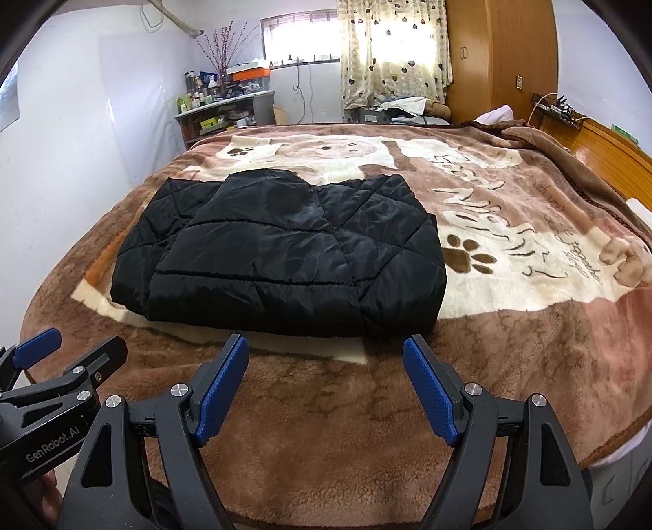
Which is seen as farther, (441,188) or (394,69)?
(394,69)

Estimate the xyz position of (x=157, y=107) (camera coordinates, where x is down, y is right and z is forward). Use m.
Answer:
(-1.254, -1.261, 1.262)

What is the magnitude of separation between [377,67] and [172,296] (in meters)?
2.121

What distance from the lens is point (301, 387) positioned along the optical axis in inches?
10.69

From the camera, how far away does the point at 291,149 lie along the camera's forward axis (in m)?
0.913

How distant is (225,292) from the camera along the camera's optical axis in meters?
0.281

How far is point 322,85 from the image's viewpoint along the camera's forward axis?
1677 mm

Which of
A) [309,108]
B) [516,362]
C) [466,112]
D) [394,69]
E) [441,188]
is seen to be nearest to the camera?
[516,362]

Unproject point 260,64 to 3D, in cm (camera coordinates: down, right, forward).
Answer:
(-168.9, -51.9, 145.0)

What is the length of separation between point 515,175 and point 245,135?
124.4cm

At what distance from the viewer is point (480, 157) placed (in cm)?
82.6

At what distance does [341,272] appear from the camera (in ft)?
0.911

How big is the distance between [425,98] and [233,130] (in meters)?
1.413

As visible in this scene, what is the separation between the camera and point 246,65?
142.9cm

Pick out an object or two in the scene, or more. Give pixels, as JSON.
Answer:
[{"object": "wooden wardrobe", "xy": [501, 61]}, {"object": "wooden headboard", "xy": [611, 159]}]

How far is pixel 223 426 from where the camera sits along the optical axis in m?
0.228

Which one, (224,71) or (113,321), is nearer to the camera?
(113,321)

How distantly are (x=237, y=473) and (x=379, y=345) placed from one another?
232 millimetres
